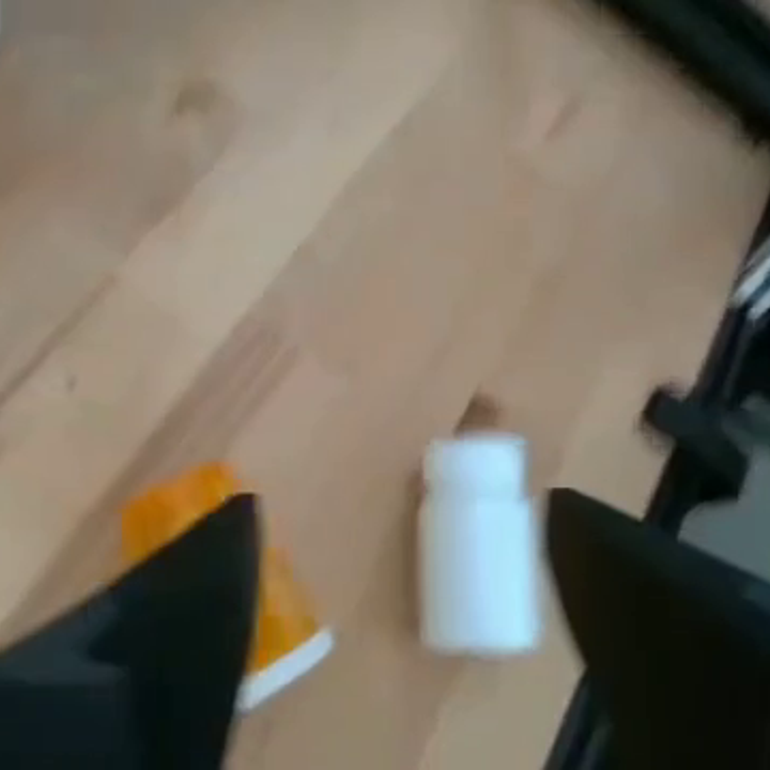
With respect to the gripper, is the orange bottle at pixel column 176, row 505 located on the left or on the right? I'm going with left.
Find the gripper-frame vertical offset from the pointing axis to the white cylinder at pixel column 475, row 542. Shift 7.7 cm down.
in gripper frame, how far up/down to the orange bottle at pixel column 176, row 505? Go 4.9 cm down.
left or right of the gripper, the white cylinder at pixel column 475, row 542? Looks like right.
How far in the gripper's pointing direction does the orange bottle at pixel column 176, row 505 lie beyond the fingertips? About 8.9 cm.
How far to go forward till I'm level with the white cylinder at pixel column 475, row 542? It's 11.4 cm.
